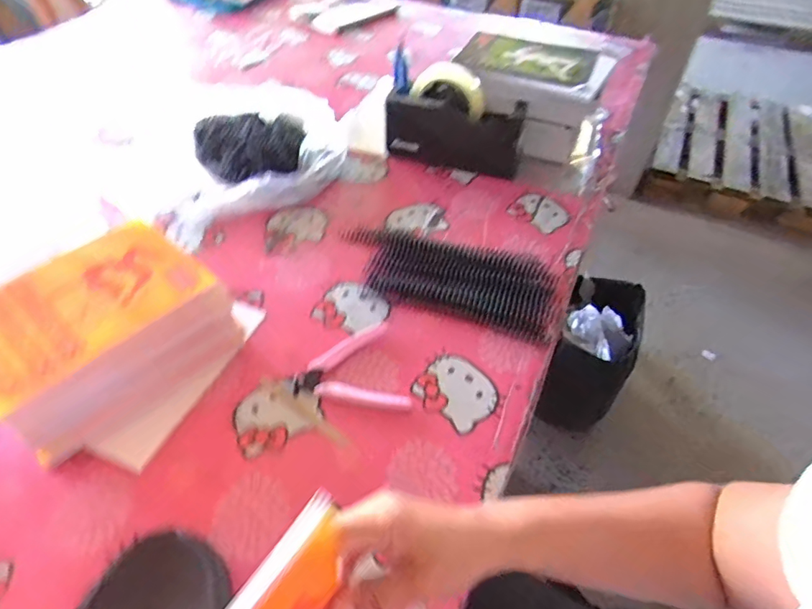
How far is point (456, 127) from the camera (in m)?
0.688
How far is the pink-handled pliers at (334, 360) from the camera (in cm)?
49.0
